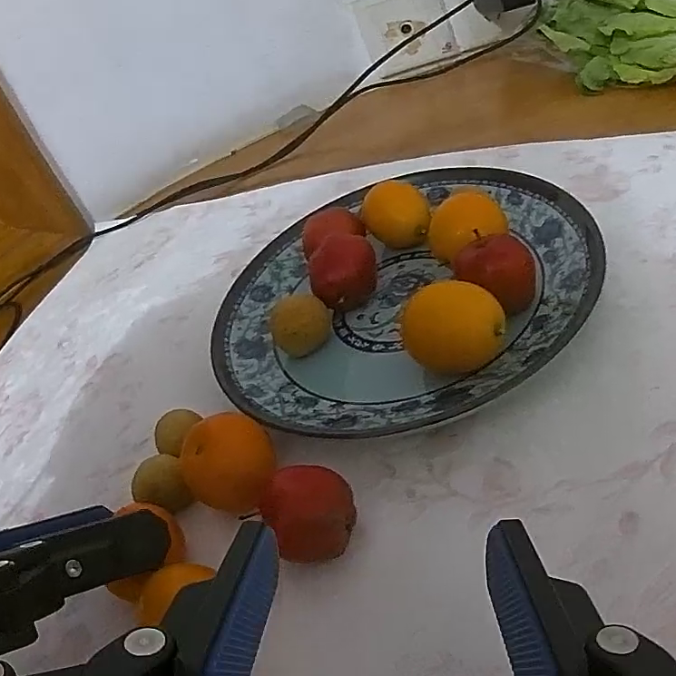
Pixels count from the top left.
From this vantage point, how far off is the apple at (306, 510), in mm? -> ~162 millimetres
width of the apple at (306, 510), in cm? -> ~3 centimetres
